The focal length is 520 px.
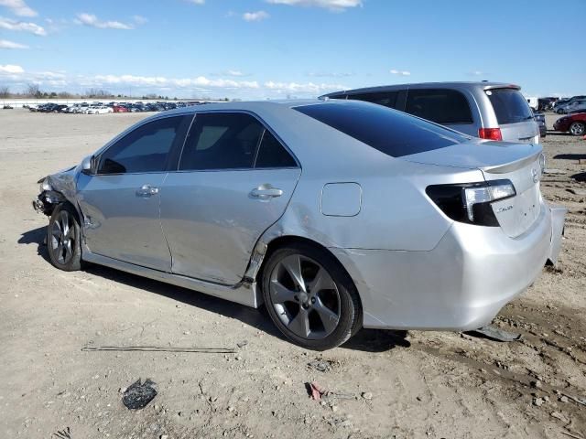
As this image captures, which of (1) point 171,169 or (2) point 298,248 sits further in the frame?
(1) point 171,169

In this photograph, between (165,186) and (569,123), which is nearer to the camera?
(165,186)

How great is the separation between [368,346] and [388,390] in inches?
22.1

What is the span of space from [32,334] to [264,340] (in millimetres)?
1775

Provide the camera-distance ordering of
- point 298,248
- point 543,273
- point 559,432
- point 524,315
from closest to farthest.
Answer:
1. point 559,432
2. point 298,248
3. point 524,315
4. point 543,273

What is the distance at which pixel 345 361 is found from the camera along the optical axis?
3.37m

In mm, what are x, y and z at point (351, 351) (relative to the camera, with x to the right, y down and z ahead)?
(389, 884, 3502)

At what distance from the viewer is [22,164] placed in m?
13.3

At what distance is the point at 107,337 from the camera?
3855 millimetres

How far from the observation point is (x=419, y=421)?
2.73 m

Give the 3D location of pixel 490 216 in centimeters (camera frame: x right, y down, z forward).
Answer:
(107, -2, 284)

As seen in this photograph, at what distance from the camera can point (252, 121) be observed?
3818 mm

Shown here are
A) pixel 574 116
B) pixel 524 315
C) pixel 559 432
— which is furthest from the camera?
pixel 574 116

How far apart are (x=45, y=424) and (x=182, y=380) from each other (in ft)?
2.55

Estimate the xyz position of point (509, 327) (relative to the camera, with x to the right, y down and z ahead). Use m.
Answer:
(1.56, 0.78, 3.76)

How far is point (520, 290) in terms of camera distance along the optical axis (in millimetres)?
3068

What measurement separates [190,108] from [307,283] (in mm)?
1907

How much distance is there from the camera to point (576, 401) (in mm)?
2832

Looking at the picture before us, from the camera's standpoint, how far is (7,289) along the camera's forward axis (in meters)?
4.89

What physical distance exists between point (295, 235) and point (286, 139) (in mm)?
687

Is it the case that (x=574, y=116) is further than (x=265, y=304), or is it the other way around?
(x=574, y=116)

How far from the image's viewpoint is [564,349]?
11.2ft

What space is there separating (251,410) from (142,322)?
154 cm
